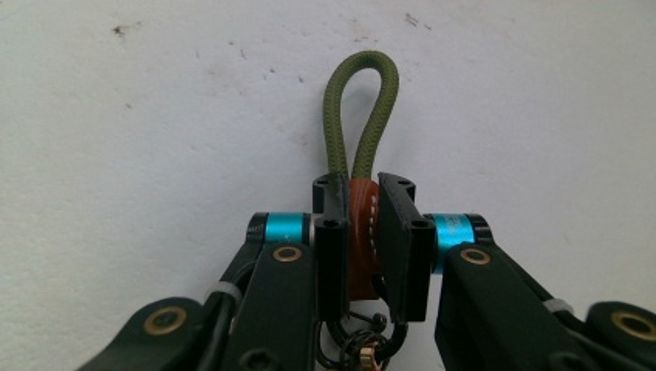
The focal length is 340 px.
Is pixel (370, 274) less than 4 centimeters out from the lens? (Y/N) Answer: N
